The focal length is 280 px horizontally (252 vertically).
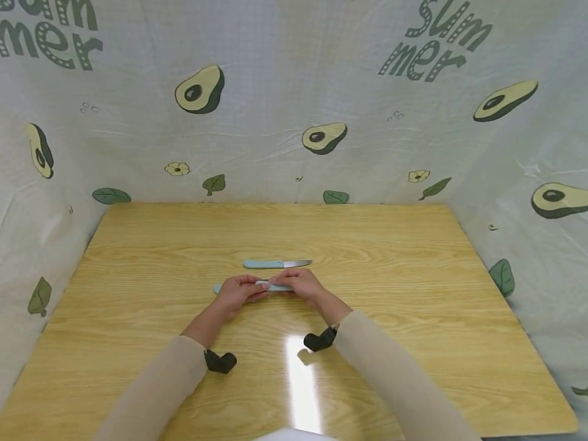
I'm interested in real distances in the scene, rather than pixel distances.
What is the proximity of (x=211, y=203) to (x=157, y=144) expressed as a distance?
24.6cm

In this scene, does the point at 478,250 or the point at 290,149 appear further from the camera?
the point at 478,250

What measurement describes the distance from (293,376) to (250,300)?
0.176m

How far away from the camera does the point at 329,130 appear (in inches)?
23.72

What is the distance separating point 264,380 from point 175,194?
0.554m

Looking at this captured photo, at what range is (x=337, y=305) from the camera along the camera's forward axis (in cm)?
51.2

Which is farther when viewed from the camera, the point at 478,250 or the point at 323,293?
the point at 478,250

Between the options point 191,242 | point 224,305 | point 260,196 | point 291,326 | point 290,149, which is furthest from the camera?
point 260,196

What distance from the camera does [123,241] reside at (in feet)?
2.271

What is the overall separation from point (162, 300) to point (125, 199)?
0.360 m

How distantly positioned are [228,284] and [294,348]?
0.190 metres

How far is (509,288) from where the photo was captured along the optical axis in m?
0.669

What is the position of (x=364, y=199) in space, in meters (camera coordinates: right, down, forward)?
(0.209, -0.068, 0.839)

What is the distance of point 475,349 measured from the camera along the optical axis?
59.0 cm

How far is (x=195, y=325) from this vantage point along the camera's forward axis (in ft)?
1.539

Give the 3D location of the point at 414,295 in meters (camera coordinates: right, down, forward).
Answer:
(0.281, 0.194, 0.667)

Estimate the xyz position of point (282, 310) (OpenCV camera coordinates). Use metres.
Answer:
(-0.026, 0.220, 0.613)

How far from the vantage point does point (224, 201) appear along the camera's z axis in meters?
0.813

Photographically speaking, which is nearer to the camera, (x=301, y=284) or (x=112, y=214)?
(x=301, y=284)

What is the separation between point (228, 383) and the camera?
50.0cm

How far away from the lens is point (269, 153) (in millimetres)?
656

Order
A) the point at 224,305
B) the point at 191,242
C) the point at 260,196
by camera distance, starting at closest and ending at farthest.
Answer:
the point at 224,305 < the point at 191,242 < the point at 260,196

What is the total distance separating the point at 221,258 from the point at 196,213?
0.593ft
